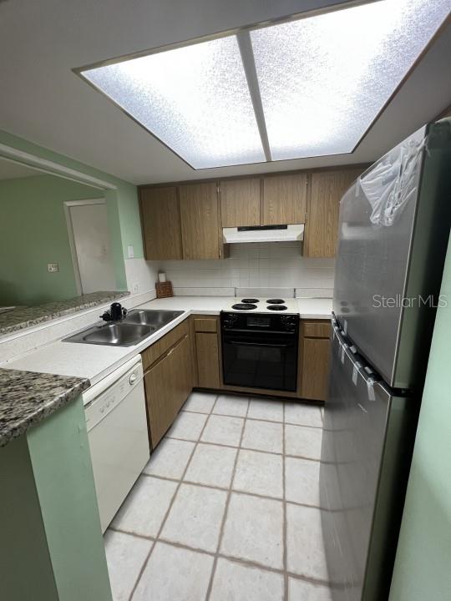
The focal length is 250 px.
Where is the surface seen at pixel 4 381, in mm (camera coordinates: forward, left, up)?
(697, 626, -228)

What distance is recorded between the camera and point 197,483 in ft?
5.25

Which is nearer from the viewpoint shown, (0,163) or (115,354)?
(115,354)

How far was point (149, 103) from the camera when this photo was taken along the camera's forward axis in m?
1.18

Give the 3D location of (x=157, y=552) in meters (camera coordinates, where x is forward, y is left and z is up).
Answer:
(1.25, 0.35, -1.28)

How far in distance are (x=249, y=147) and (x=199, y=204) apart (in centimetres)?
93

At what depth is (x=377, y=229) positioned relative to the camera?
27.5 inches

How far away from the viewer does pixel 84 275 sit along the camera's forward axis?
3.14 metres

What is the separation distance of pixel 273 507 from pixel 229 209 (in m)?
2.39

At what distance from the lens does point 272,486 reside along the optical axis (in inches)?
62.1

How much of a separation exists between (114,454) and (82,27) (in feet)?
5.89

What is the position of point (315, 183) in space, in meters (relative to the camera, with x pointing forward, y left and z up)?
(2.28, -0.83, 1.09)

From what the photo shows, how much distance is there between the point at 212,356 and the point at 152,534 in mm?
1347

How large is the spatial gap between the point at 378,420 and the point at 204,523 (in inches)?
50.8

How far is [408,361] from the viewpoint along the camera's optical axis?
579 mm

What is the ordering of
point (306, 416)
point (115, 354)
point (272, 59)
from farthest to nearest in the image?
point (306, 416) > point (115, 354) > point (272, 59)

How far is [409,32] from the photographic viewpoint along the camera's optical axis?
831mm

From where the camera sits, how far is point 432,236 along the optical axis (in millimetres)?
521

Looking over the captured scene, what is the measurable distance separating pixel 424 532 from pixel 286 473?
1.33m

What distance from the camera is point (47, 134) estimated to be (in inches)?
58.2

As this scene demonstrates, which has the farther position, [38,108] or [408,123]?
[408,123]

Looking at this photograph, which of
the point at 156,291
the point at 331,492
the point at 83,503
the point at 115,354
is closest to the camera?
the point at 83,503
